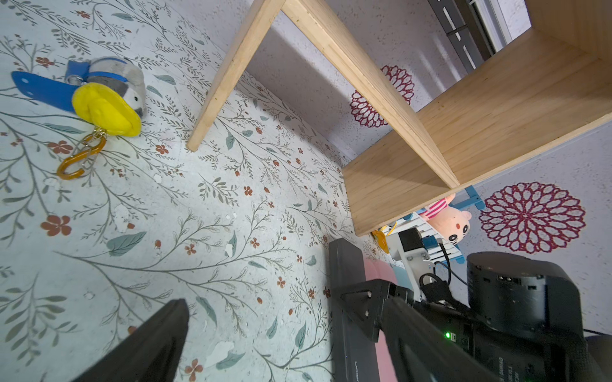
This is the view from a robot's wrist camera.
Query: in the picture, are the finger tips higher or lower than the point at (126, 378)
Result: higher
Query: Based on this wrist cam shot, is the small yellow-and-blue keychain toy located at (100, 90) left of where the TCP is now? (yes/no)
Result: yes
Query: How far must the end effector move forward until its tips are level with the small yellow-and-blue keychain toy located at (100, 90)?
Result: 0.172 m
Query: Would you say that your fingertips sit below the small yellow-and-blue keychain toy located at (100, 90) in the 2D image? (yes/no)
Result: yes
